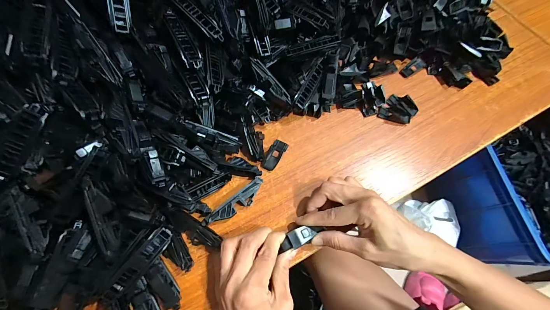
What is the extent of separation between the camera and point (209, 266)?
0.866 feet

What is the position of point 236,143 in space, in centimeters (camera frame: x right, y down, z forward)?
(-4.5, -1.4, 29.0)

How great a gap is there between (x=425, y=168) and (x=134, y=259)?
34.4 cm

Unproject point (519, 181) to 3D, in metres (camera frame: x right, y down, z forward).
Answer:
(0.702, 0.075, 0.705)

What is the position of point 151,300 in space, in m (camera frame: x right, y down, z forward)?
(-0.123, 0.143, 0.243)

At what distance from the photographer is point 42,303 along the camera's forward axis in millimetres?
217

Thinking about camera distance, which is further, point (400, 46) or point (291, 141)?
point (400, 46)

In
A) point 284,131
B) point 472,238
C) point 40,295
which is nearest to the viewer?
point 40,295

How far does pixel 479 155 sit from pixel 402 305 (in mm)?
523

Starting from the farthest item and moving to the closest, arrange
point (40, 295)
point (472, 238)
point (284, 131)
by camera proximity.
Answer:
1. point (472, 238)
2. point (284, 131)
3. point (40, 295)

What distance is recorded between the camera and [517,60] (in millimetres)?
376

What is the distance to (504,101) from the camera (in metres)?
0.35

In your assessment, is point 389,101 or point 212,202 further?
point 389,101

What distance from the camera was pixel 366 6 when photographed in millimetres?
349

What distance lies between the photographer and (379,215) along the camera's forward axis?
0.22 meters

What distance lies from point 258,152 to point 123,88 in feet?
0.51

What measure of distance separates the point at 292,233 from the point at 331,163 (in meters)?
0.10

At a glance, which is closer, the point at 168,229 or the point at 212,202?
the point at 168,229

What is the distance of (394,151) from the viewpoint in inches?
12.56

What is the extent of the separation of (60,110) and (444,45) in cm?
48.0

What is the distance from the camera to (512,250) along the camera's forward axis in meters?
0.62

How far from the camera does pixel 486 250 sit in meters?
0.69

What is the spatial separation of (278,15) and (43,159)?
0.28m
